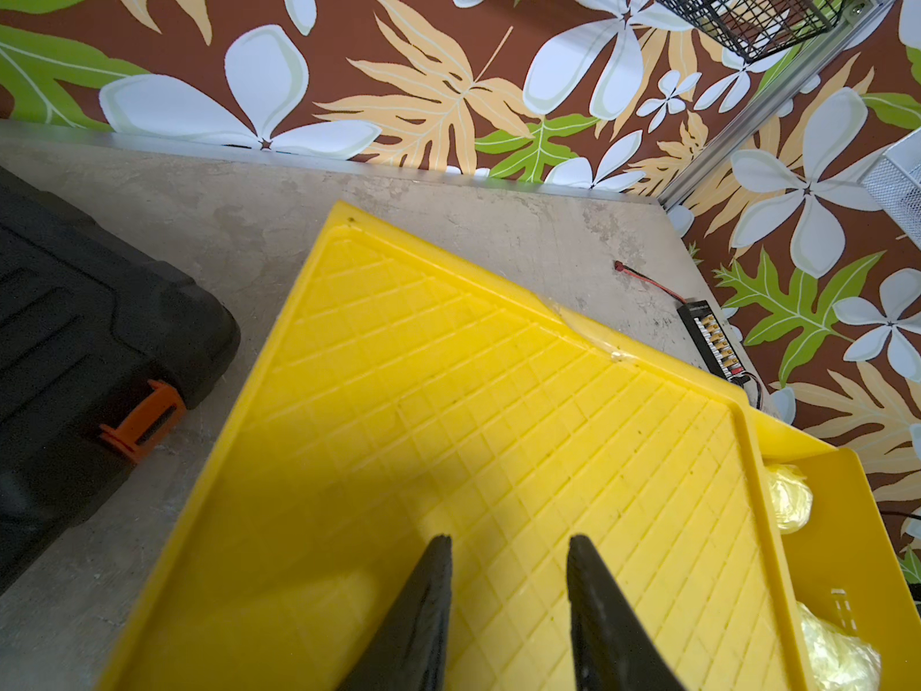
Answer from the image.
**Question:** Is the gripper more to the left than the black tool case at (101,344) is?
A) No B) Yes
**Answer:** A)

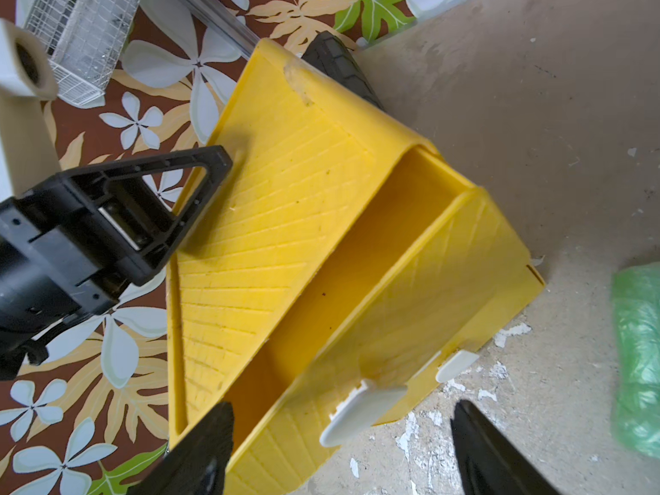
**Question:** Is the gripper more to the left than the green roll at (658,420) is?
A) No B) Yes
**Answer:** B)

